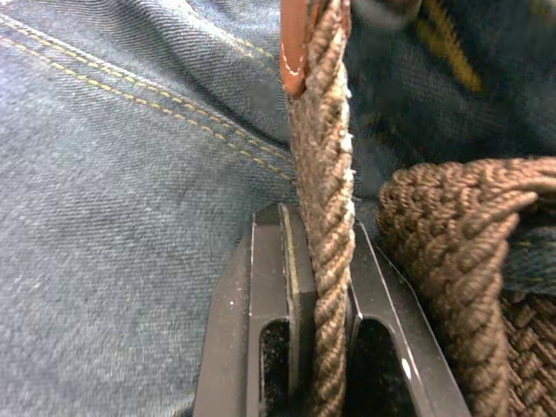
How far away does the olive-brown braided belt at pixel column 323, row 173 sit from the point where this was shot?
Roughly 5.7 cm.
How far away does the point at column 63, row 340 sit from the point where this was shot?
Roughly 7.6 cm.
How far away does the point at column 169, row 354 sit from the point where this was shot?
Roughly 7.8 cm.
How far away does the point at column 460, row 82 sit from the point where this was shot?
Roughly 7.5 cm.
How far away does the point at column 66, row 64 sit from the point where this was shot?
Roughly 10.4 cm.
